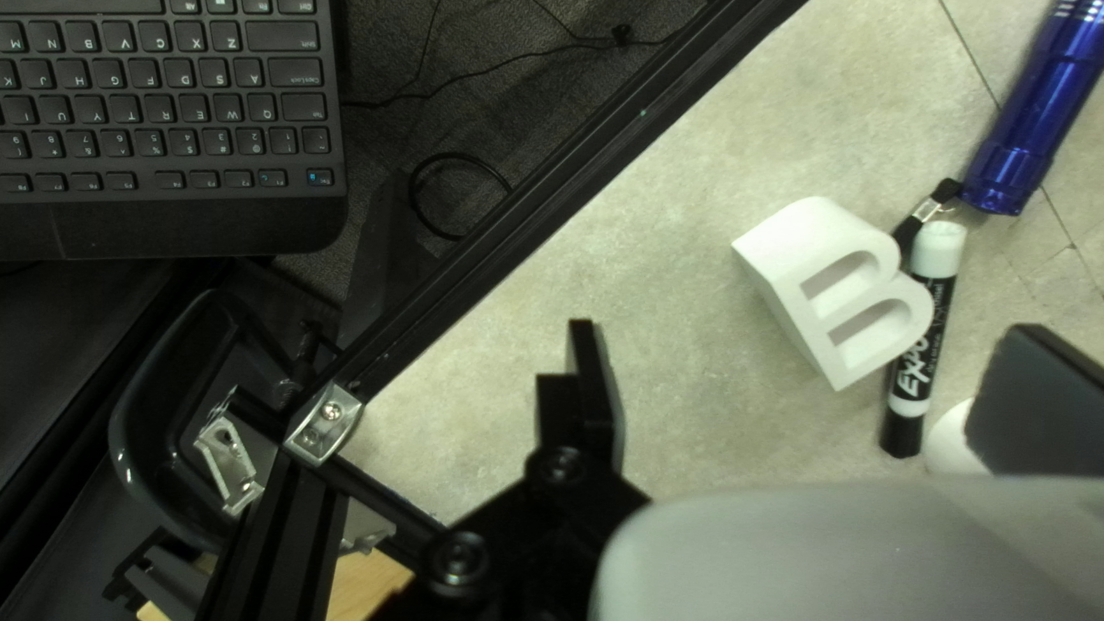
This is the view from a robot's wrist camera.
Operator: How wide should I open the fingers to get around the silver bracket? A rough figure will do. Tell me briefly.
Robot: Maybe 2 centimetres.
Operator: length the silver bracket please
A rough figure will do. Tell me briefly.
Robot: 4 centimetres, roughly.
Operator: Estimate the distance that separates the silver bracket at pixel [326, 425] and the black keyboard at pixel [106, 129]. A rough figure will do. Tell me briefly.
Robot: Around 25 centimetres, point to point.
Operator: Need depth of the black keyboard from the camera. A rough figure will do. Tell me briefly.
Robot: About 41 centimetres from the camera.
